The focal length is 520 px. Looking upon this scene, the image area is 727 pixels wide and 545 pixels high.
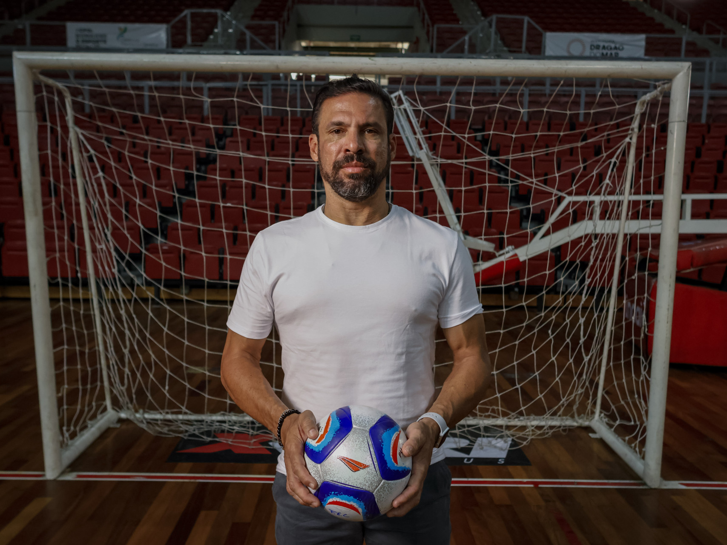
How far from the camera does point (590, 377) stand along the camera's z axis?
12.2ft

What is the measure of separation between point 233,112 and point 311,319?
7.97 metres

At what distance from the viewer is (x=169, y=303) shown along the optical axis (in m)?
6.27

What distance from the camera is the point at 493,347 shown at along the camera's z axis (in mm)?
4416

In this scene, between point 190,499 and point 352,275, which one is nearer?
point 352,275

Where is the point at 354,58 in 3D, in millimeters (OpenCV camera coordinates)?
(-37, -849, 2086)

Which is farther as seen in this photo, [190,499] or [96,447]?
[96,447]

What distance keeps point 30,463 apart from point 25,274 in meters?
4.15

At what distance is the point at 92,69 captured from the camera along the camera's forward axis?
2215mm

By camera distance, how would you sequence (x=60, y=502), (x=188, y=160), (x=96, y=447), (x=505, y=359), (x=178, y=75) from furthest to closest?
1. (x=178, y=75)
2. (x=188, y=160)
3. (x=505, y=359)
4. (x=96, y=447)
5. (x=60, y=502)

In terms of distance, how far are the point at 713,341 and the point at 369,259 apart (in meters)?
3.95

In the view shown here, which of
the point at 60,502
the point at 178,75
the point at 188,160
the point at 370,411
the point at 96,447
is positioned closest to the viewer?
the point at 370,411

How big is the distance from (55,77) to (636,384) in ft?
30.0

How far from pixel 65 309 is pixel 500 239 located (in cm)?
489

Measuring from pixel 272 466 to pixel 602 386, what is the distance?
1837mm

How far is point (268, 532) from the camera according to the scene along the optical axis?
1.99m

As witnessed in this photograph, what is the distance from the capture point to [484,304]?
5.81 metres

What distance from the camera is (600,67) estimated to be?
7.12 feet

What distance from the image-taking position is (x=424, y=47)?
38.2 ft

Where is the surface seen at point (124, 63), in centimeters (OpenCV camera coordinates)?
(-97, -85, 212)

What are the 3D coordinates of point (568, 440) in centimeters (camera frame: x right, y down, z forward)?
(111, 91, 285)

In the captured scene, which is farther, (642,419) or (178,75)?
(178,75)

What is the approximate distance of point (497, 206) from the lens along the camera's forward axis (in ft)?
21.0
